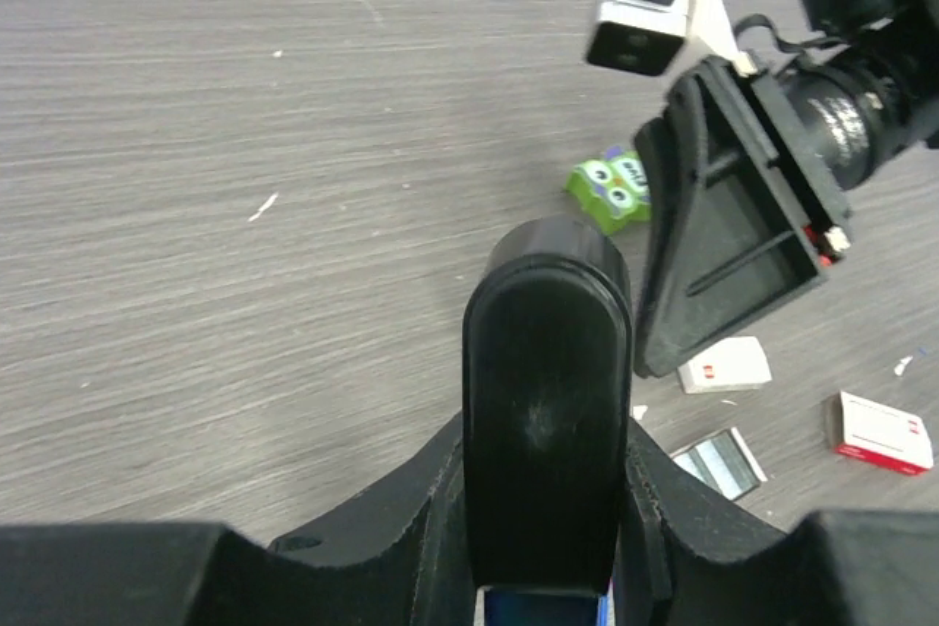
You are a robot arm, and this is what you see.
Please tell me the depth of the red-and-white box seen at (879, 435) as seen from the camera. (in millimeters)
The red-and-white box seen at (879, 435) sits about 403 mm away.

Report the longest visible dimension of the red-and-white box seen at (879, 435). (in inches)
Around 2.9 in long.

